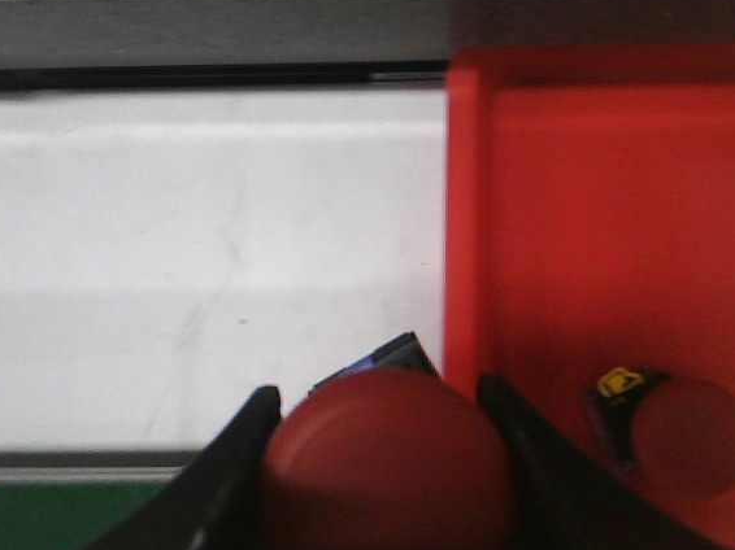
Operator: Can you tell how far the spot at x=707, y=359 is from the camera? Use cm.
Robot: 28.3
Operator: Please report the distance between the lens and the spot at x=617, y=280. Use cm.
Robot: 29.3
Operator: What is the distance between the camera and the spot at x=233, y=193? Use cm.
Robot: 31.5
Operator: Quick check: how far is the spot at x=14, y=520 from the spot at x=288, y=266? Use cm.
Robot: 14.6
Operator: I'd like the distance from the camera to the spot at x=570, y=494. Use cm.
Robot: 7.6
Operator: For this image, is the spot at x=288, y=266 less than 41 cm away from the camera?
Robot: Yes
